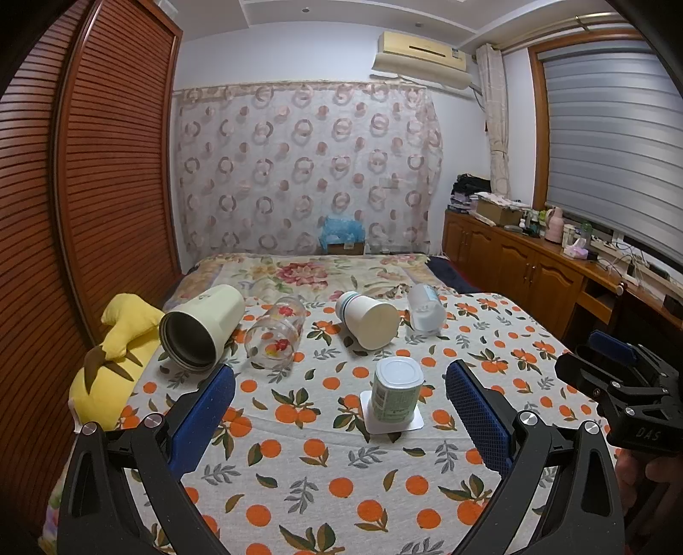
**Question:** Is there an orange-print cloth in this image? Return JSON.
**Answer:** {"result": true}

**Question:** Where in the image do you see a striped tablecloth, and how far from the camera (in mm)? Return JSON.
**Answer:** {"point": null, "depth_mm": null}

**Question:** How far off is pixel (392, 188) from pixel (364, 232)? (Unit: mm) Return JSON.
**Answer:** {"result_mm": 471}

**Question:** Pixel (264, 202) vs pixel (456, 489): is the first one farther from the camera? Return JSON.
**Answer:** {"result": true}

**Question:** Give the pixel coordinates of the small green-labelled plastic cup. Return JSON.
**Answer:** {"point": [395, 391]}

